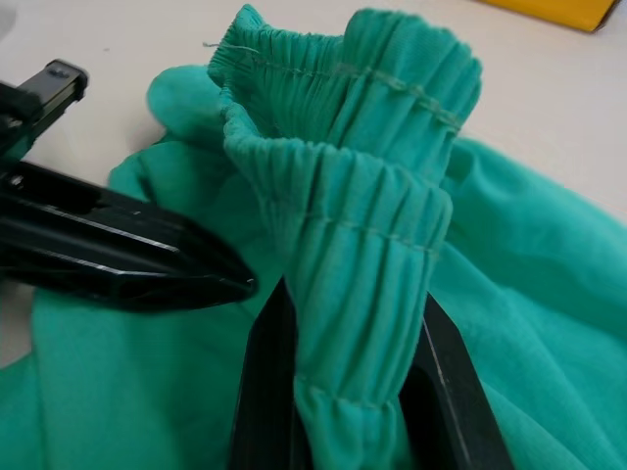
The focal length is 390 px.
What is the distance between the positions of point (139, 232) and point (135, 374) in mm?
39

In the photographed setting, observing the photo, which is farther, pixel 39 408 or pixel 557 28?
pixel 557 28

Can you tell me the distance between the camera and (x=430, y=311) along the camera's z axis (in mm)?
71

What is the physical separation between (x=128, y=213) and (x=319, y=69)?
0.073 m

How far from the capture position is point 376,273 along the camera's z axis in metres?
0.055

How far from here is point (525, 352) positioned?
10.5 cm

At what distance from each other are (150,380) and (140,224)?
0.044 metres

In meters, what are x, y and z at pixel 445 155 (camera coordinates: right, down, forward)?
(0.021, -0.012, 0.061)

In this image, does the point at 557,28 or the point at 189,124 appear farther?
the point at 557,28

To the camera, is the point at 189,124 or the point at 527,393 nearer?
the point at 527,393

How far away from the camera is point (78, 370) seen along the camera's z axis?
102mm

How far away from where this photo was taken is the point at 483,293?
0.118 metres

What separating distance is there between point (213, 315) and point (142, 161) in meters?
0.076

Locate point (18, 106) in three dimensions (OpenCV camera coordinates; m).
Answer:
(-0.083, -0.035, 0.108)

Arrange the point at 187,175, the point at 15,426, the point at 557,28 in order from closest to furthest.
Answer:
the point at 15,426, the point at 187,175, the point at 557,28

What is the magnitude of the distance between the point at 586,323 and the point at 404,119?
10.5 centimetres

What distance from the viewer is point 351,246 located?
0.055m

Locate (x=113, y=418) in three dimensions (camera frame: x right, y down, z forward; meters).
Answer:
(-0.050, 0.048, 0.096)

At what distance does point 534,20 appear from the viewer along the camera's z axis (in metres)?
0.479

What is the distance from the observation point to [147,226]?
11.2 centimetres

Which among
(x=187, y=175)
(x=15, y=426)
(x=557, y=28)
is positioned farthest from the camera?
(x=557, y=28)

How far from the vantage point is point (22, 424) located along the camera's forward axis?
0.096 metres

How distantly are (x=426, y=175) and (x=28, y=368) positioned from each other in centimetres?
11.4
